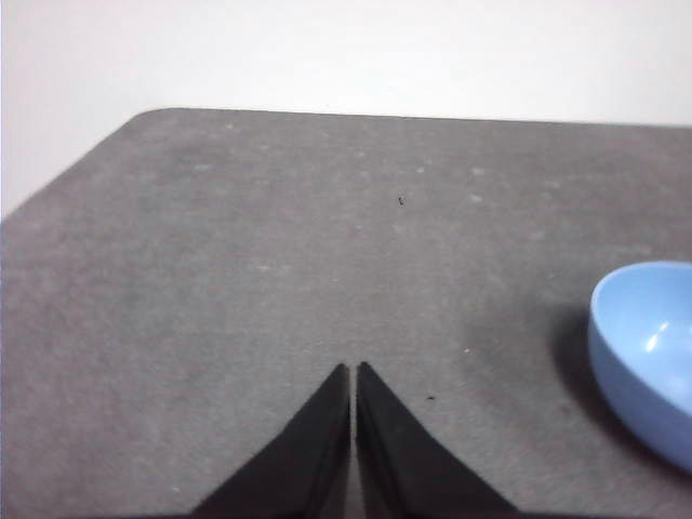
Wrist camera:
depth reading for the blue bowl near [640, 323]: 29.9 cm
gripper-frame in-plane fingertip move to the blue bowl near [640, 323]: right by 17.3 cm, down by 7.0 cm
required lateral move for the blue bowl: right
